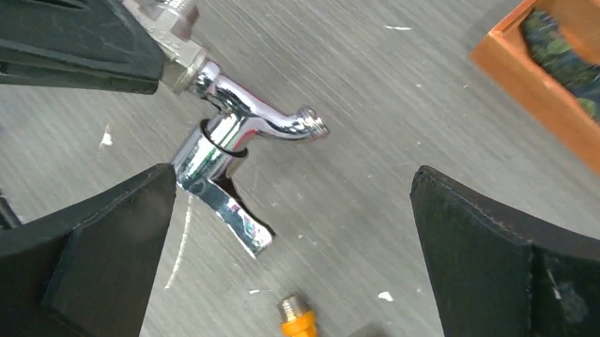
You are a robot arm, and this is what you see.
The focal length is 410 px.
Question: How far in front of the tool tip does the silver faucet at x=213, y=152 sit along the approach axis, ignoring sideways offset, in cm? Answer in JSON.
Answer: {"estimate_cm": 2.7}

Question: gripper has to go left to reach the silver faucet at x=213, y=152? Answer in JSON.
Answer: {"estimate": true}

